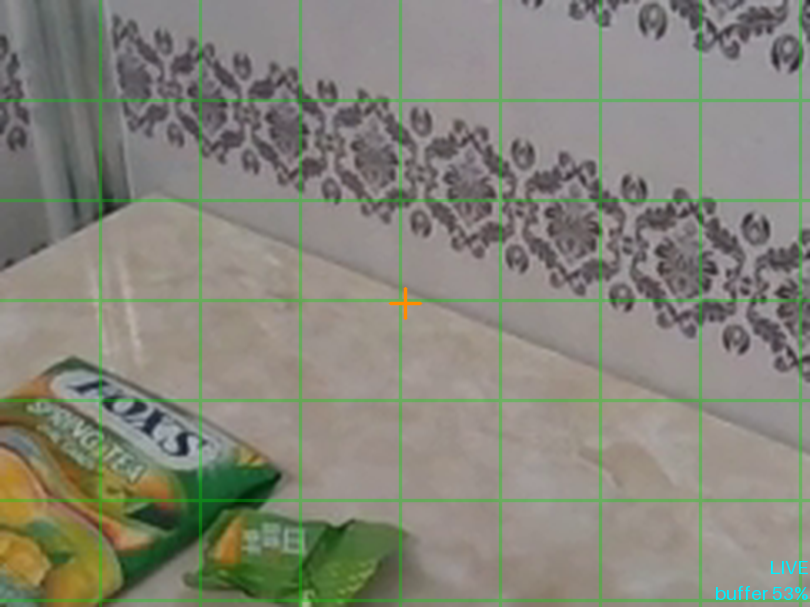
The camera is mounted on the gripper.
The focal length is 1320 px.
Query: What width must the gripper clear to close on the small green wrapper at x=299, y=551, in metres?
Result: 0.035
